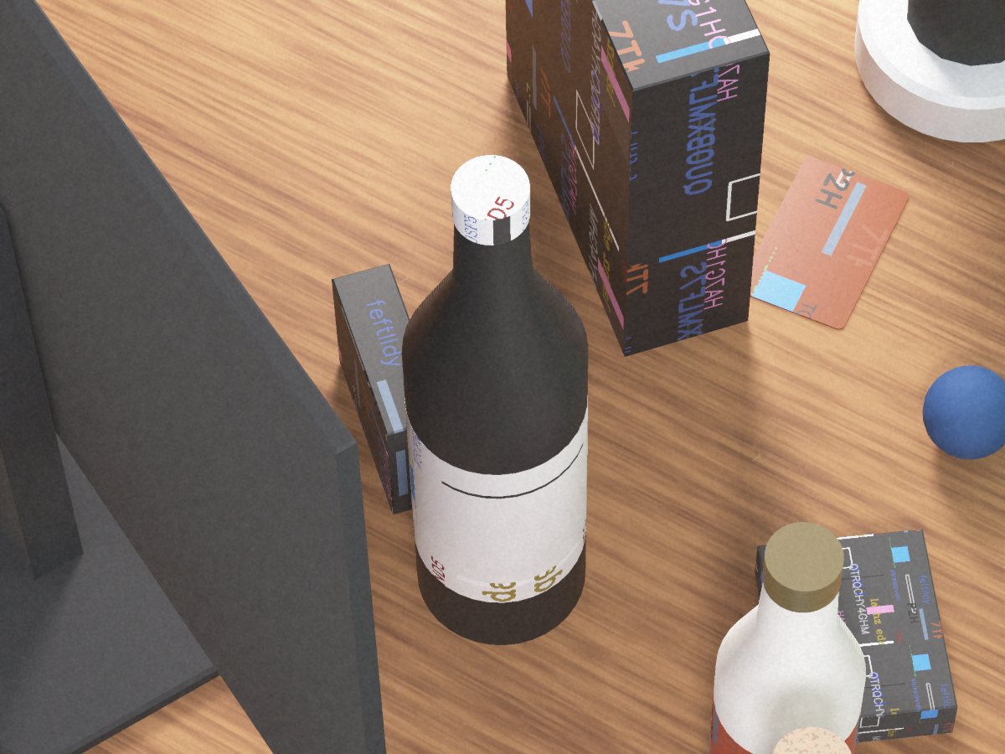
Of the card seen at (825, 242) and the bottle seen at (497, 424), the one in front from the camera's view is the bottle.
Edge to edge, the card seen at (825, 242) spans 0.05 m.
